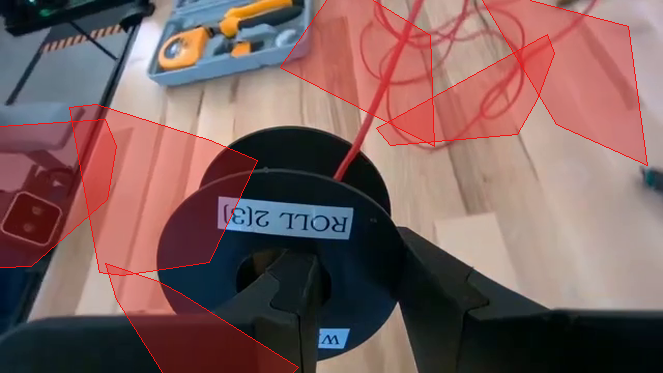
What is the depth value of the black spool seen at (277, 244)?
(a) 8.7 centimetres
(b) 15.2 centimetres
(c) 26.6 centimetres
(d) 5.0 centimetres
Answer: a
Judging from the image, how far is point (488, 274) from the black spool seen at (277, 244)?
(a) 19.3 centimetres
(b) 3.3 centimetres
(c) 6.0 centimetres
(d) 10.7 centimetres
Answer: a
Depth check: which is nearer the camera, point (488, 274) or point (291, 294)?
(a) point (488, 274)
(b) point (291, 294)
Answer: b
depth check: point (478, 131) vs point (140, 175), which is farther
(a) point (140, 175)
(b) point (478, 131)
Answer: a
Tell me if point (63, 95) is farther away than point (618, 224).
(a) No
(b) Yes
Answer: b
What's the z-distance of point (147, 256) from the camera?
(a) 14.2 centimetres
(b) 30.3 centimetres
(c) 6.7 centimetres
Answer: b
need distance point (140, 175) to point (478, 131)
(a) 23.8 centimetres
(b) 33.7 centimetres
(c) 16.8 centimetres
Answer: b
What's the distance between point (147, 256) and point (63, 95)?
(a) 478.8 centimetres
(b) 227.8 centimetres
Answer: b
